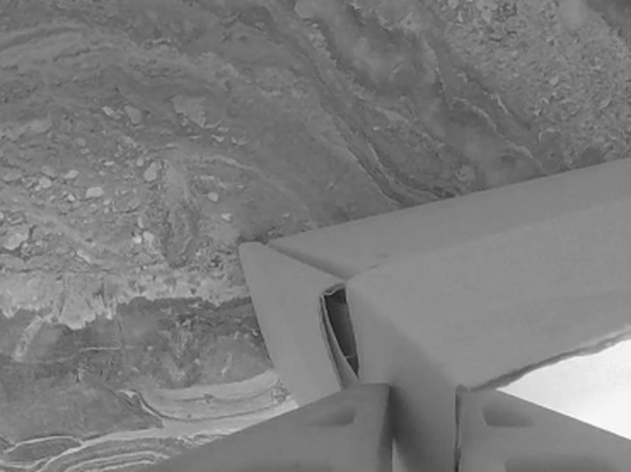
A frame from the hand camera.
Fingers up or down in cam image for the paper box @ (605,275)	Up
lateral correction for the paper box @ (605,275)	Right
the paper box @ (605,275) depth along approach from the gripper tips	2 cm
